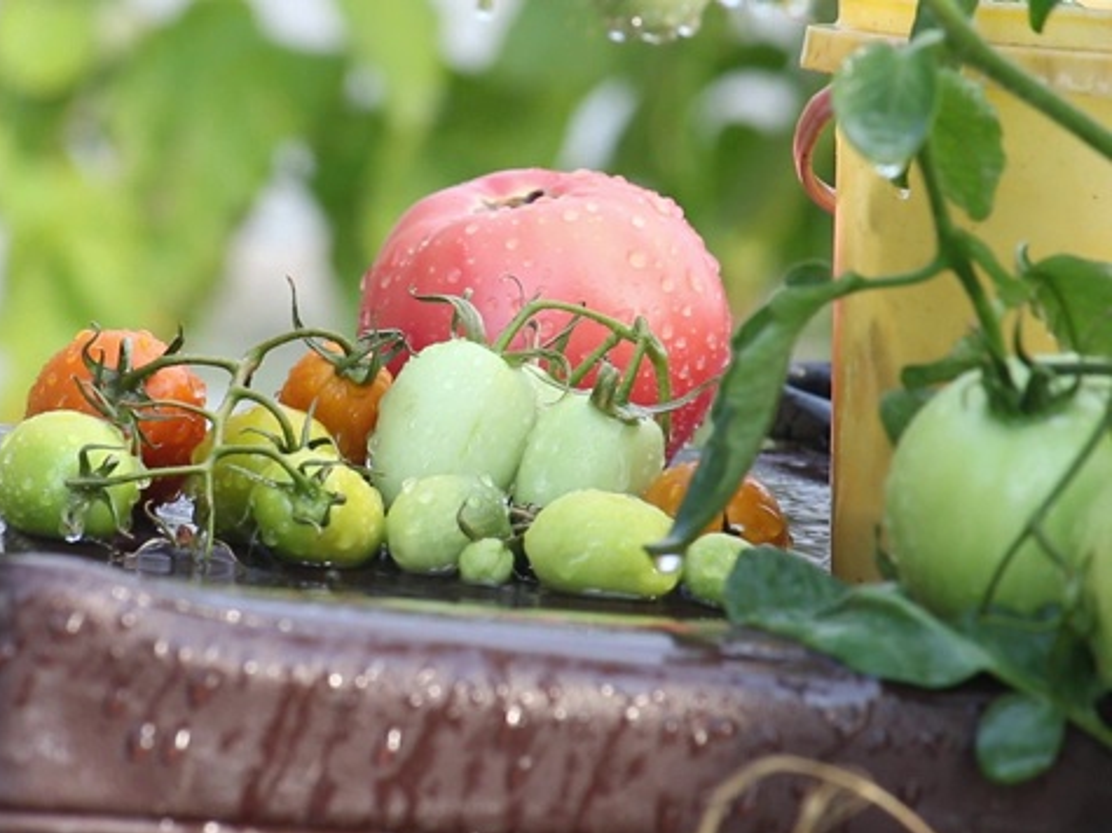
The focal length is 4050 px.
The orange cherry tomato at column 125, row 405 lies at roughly 36.6 inches from the camera.
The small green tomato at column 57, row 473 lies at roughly 35.7 inches from the camera.
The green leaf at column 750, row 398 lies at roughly 31.1 inches from the camera.
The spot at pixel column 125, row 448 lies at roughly 36.1 inches from the camera.
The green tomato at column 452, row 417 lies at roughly 36.4 inches from the camera.
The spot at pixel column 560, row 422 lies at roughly 36.3 inches from the camera.
